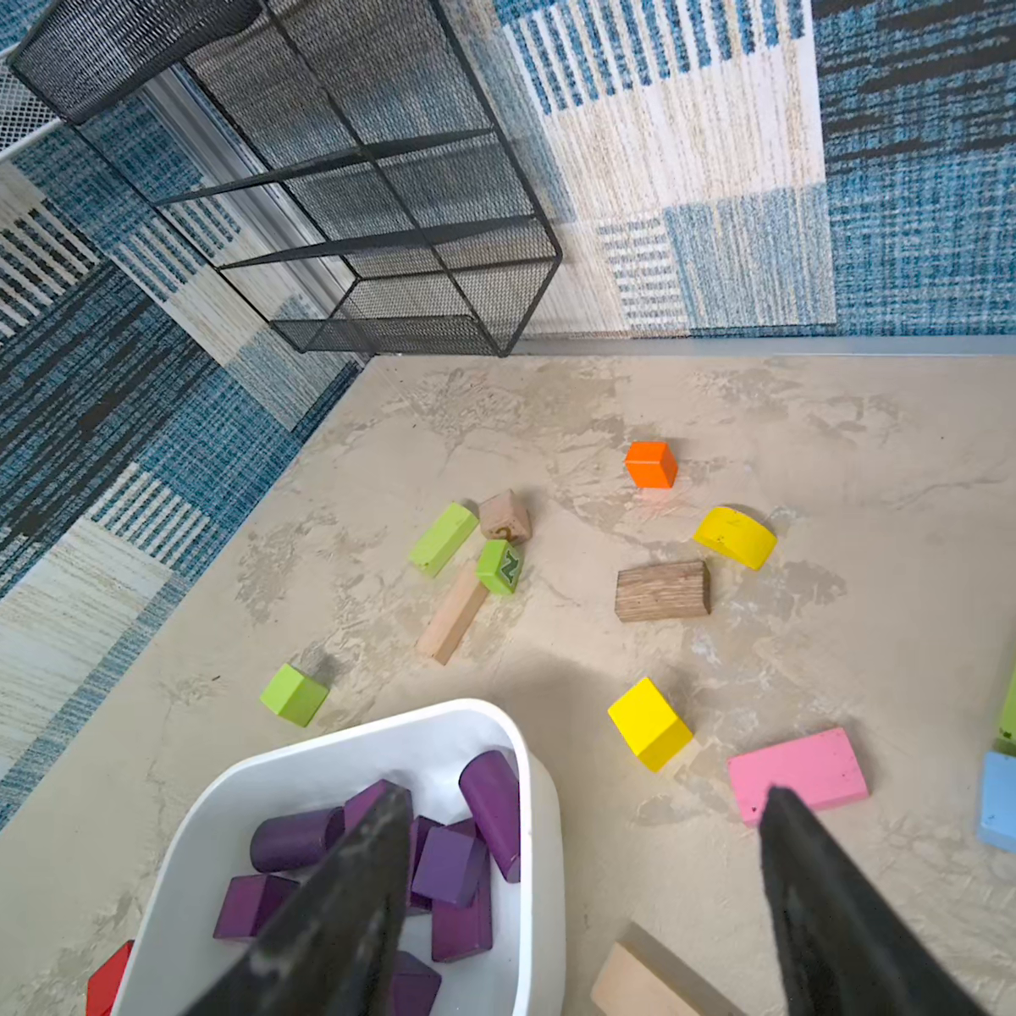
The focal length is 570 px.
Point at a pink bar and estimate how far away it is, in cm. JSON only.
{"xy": [813, 767], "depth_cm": 28.1}
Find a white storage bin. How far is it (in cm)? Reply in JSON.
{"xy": [412, 749], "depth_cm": 35.6}
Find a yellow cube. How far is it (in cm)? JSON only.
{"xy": [649, 725], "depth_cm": 31.1}
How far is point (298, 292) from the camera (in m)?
0.763
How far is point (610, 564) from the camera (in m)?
0.422
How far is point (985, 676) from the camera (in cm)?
28.7
